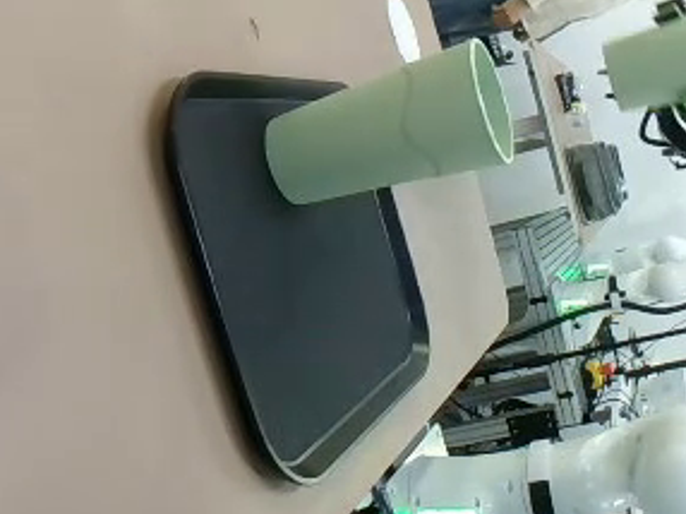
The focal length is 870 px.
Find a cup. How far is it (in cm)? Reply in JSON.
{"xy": [432, 121], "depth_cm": 52.0}
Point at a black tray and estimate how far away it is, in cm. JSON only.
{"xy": [308, 289], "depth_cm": 61.0}
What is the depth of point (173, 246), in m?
0.454
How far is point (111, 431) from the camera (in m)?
0.376
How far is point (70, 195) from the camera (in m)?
0.373
